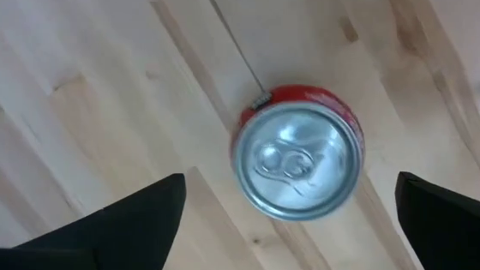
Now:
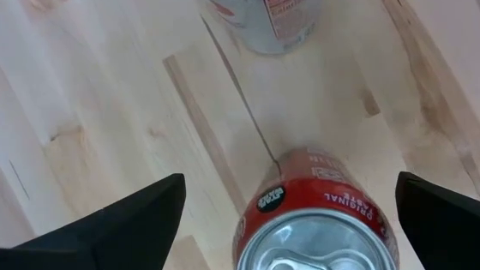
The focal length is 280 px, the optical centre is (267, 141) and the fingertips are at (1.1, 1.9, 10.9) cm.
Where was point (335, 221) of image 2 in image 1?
[313, 114]
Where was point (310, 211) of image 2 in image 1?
[294, 105]
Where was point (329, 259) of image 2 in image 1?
[308, 144]
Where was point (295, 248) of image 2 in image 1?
[280, 137]
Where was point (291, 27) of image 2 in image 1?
out of view
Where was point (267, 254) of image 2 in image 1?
[259, 142]
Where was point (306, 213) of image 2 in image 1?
[290, 107]
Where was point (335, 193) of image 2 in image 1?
[314, 93]
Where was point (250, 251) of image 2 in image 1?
[245, 140]
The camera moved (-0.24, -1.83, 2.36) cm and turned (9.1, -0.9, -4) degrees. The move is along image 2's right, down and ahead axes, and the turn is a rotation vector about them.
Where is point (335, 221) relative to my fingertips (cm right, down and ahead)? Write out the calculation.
Same point in image 1: (313, 114)
Lens distortion: small
With the camera's turn undone = (313, 114) rotated by (-9.1, 0.9, 4) degrees = (318, 162)
Parallax in y = 162 - 221 = -59 px
Pixels from centre = 162 - 141 = 21 px
Depth = (focal length × move down - pixels from centre × move ahead) / parallax = (280 × (-1.83) - 21 × 2.36) / (-59) = (-512.4 - 49.56) / (-59) = -561.96 / (-59) = 9.5 cm
Right of the camera = (x - centre x) × depth / focal length = (335 - 267) × 9.5 / 280 = 2.3 cm
Down from the camera = (y - centre y) × depth / focal length = (221 - 141) × 9.5 / 280 = 2.7 cm
Offset = (right, down, depth) - fingertips = (2.3, 2.7, 9.5) - (1.1, 1.9, 10.9) = (1.2, 0.8, -1.4) cm
Between the fingers? yes
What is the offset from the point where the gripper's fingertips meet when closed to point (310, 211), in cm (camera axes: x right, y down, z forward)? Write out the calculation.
Same point in image 1: (294, 105)
Lens distortion: small
With the camera's turn undone = (294, 105) rotated by (-9.1, 0.9, 4) degrees = (299, 152)
Parallax in y = 152 - 211 = -59 px
Pixels from centre = 152 - 141 = 11 px
Depth = (focal length × move down - pixels from centre × move ahead) / parallax = (280 × (-1.83) - 11 × 2.36) / (-59) = (-512.4 - 25.96) / (-59) = -538.36 / (-59) = 9.1 cm
Right of the camera = (x - centre x) × depth / focal length = (310 - 267) × 9.1 / 280 = 1.4 cm
Down from the camera = (y - centre y) × depth / focal length = (211 - 141) × 9.1 / 280 = 2.3 cm
Offset = (right, down, depth) - fingertips = (1.4, 2.3, 9.1) - (1.1, 1.9, 10.9) = (0.3, 0.4, -1.8) cm
Between the fingers? yes
